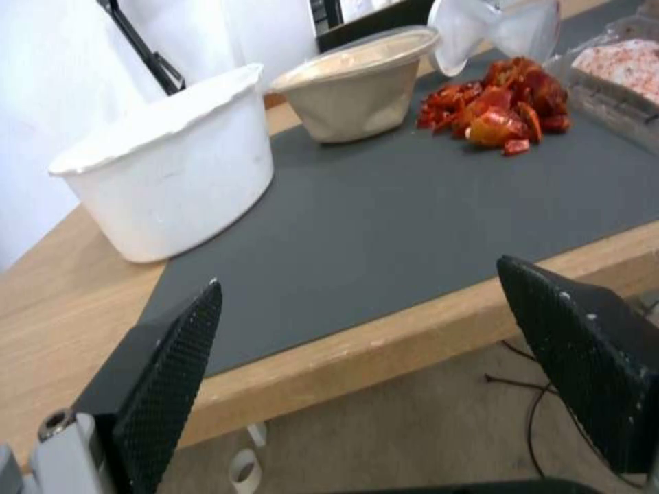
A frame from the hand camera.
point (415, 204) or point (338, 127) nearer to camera point (415, 204)
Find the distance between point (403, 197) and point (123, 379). 25.8cm
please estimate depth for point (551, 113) 30.2cm
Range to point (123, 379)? 8.0cm
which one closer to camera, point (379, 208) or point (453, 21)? point (379, 208)
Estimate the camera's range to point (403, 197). 30.1cm
